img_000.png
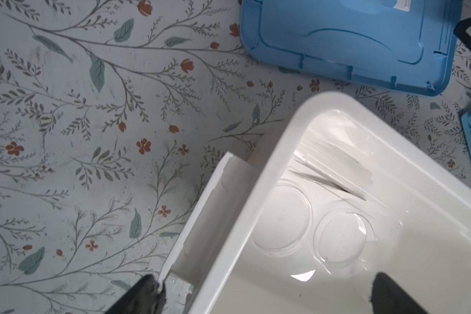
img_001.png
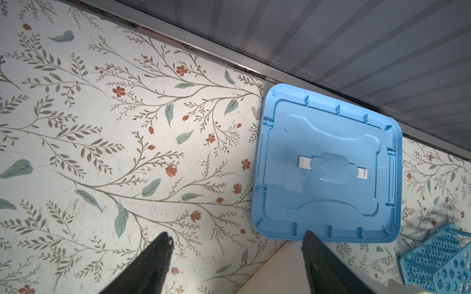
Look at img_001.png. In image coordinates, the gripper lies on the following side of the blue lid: left.
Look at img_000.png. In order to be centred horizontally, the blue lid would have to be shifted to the left.
